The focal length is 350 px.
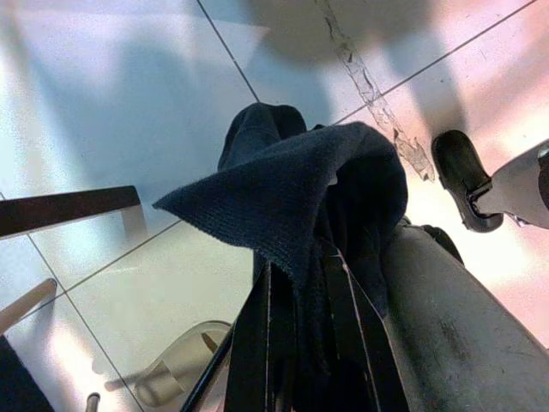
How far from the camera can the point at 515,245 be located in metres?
0.643

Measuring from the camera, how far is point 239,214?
0.244 feet

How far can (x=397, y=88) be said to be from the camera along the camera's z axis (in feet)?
2.037

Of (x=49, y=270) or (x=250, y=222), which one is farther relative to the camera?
(x=49, y=270)

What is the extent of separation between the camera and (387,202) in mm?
164

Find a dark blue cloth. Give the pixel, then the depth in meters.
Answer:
[300, 196], 0.077 meters

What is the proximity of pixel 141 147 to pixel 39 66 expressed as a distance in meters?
0.268

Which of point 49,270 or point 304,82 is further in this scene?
point 49,270

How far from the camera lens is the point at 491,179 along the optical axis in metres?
0.489

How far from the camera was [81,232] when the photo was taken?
0.749 meters

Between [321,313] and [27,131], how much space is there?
0.863m

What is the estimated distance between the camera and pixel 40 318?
2.612 ft

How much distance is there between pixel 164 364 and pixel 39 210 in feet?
1.397

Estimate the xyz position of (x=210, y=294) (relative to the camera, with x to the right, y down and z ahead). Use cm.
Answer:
(-14.0, 19.1, 74.9)

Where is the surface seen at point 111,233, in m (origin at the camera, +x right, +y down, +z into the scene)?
(-0.348, 0.058, 0.742)

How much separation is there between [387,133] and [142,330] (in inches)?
26.02

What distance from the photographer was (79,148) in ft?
2.364
